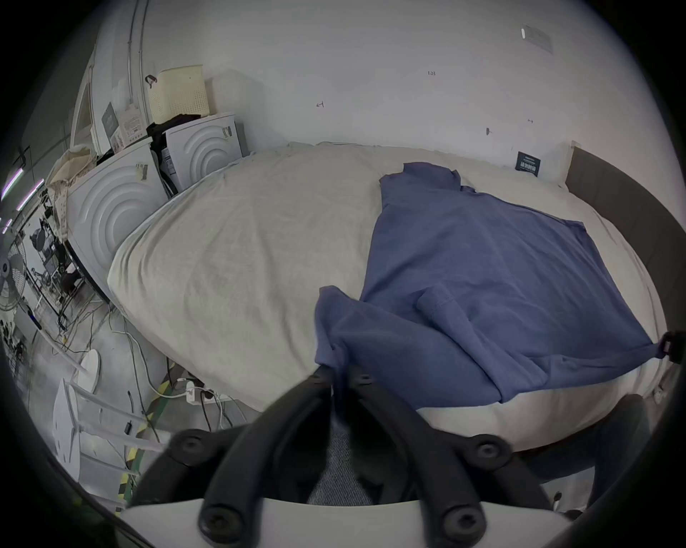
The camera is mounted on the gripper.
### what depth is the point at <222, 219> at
approximately 15.6 in

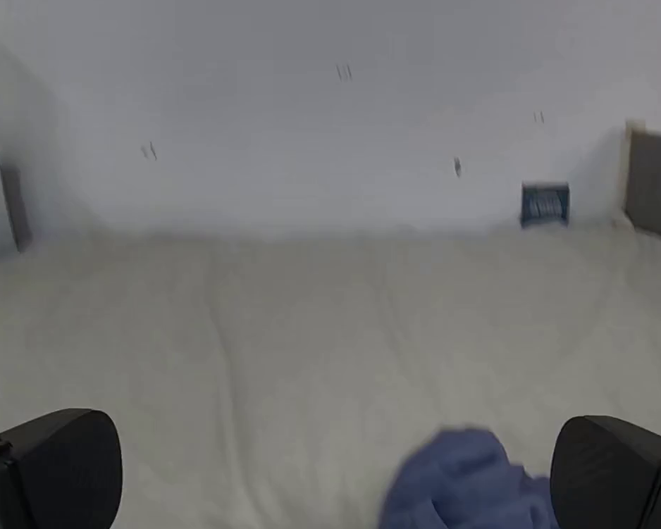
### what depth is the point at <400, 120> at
approximately 43.8 in

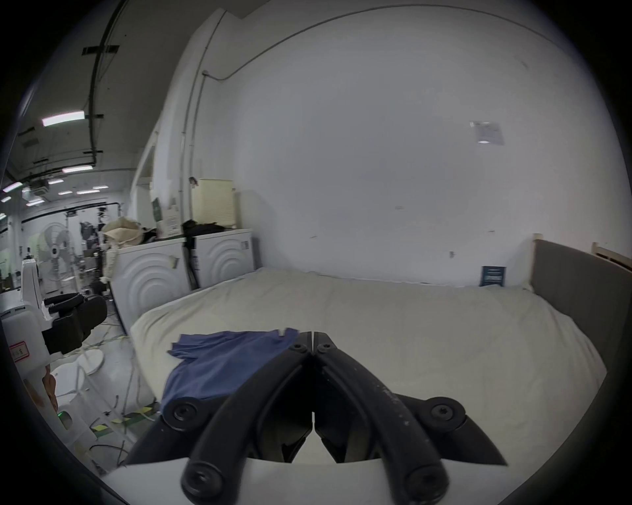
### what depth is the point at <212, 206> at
approximately 58.7 in

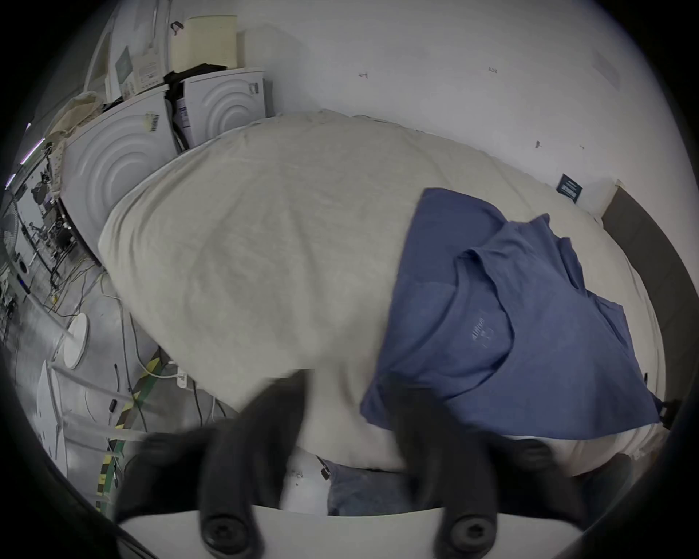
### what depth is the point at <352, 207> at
approximately 11.0 in

